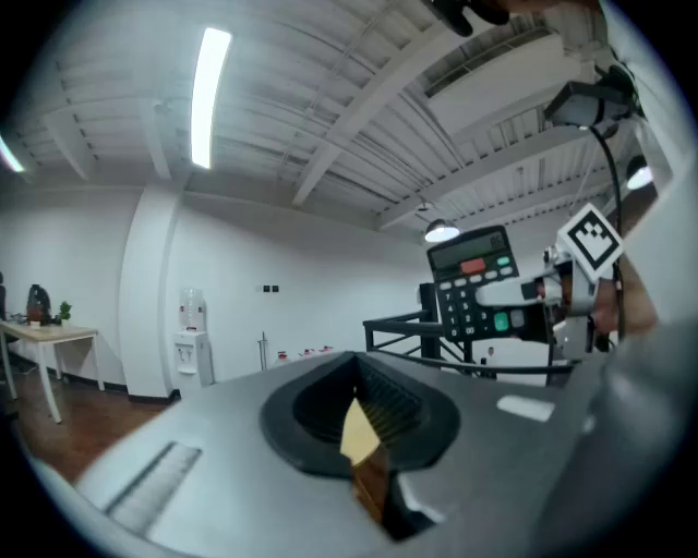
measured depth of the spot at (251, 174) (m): 1.81
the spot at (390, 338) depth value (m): 2.66
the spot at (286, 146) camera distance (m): 1.50
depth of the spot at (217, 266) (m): 1.56
